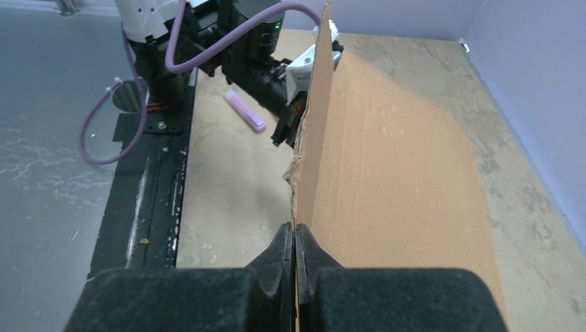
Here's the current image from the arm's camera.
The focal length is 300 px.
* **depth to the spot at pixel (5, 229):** 0.424 meters.
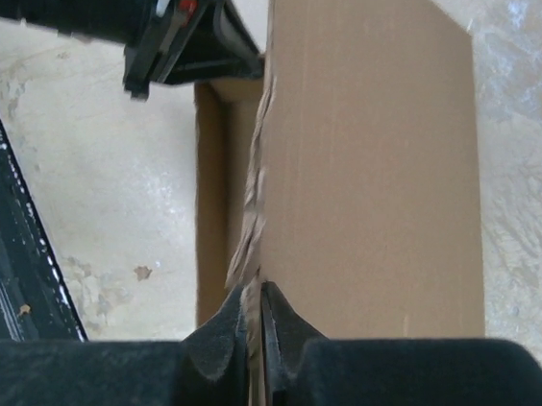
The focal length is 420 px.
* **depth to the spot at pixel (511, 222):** 0.324 meters.
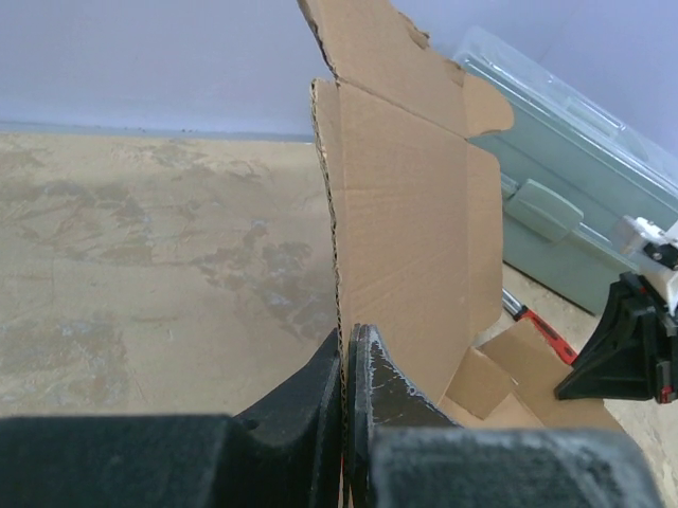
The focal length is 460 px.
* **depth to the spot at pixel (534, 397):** 0.428 meters.
